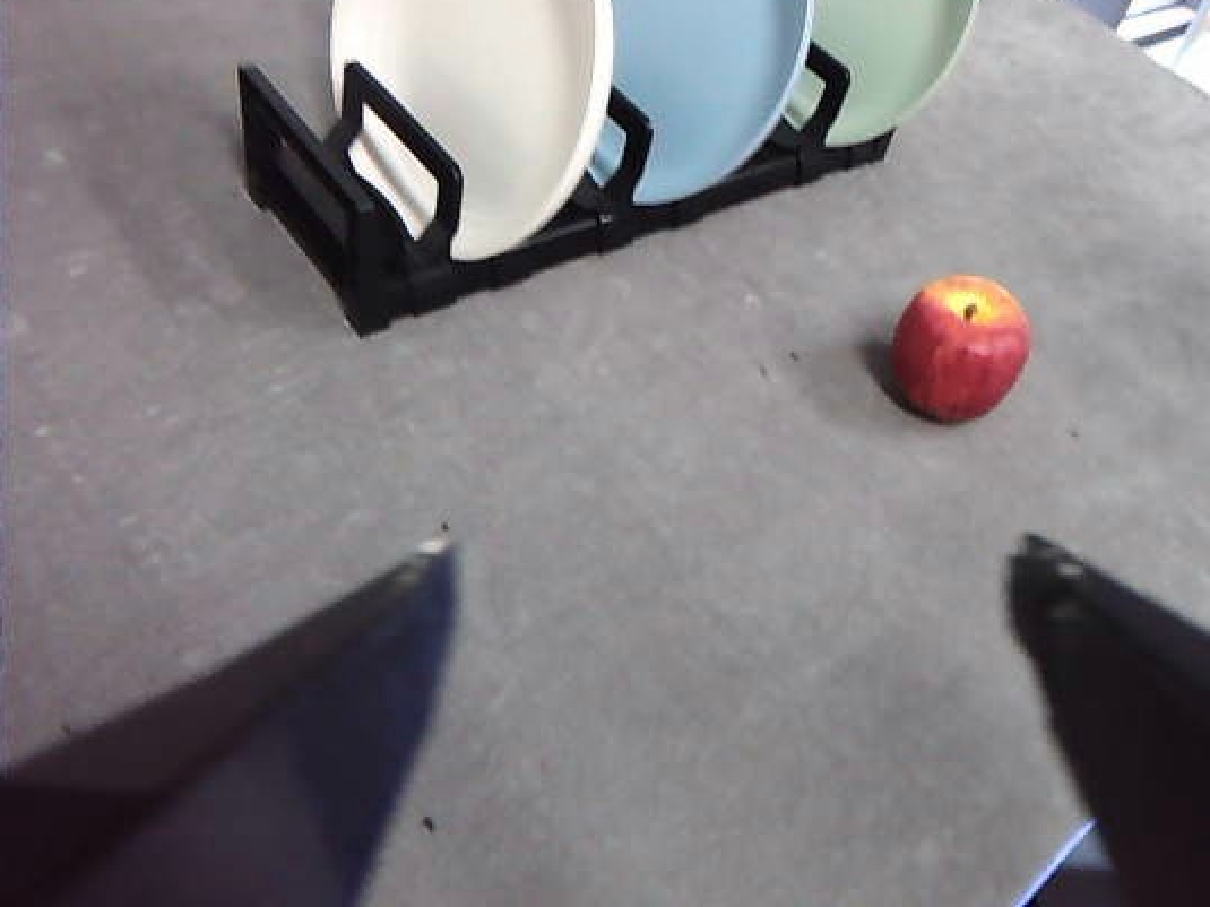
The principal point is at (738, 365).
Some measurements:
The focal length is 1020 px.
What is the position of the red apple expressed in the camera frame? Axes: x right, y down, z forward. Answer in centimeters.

(11.3, -1.3, 52.3)

